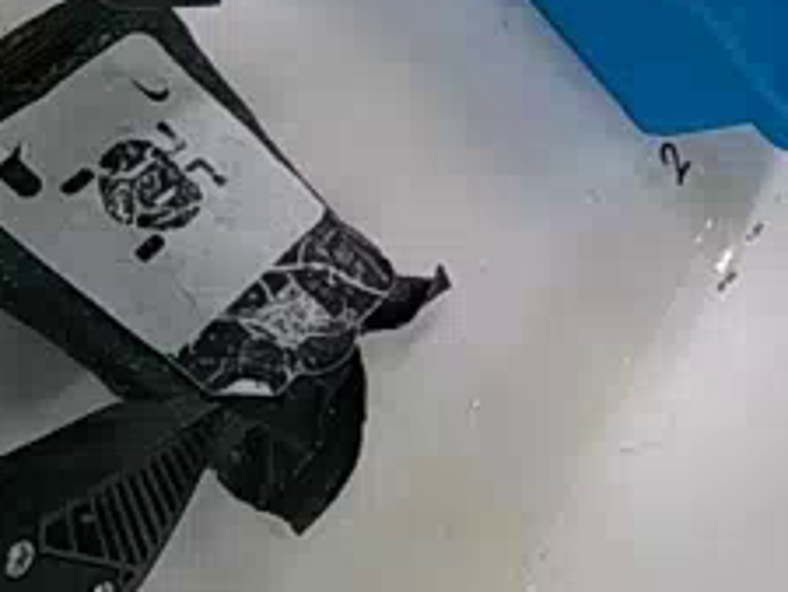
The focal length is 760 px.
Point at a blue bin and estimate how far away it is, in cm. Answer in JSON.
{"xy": [786, 40], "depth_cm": 34.1}
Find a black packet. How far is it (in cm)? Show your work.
Location: (78, 141)
Opposite edges: (70, 351), (252, 111)
Span in pixels = √((252 - 70)² + (351 - 111)²) = 301 px
Actual span ≈ 7.3 cm
Distance = focal length · actual span / span in pixels = 760 · 7.3 / 301 = 18.4 cm
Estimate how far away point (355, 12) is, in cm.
27.0
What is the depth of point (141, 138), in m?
0.181
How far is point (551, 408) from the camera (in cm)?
26.7
